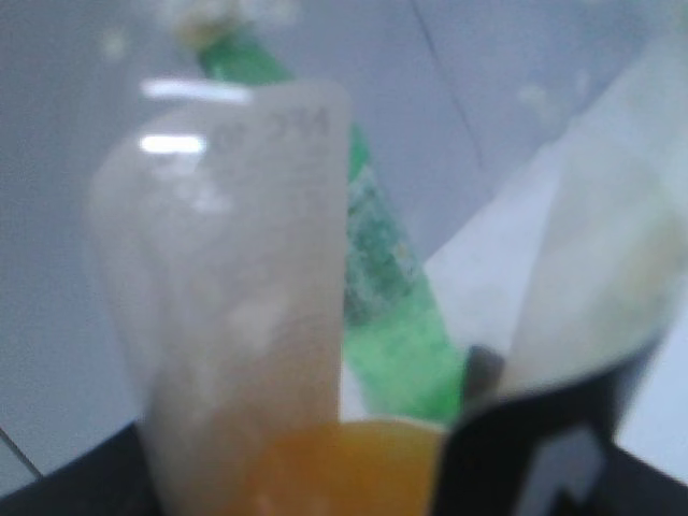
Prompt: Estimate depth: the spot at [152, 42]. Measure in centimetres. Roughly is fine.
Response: 25 cm from the camera.

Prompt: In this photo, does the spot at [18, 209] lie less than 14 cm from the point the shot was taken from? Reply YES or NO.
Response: NO

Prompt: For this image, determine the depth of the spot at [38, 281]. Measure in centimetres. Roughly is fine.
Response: About 30 cm.

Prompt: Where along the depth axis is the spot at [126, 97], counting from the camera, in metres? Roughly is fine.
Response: Approximately 0.25 m.

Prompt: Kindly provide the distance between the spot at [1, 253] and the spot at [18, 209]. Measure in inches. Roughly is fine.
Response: Roughly 1 in.

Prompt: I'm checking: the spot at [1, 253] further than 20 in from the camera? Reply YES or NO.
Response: NO

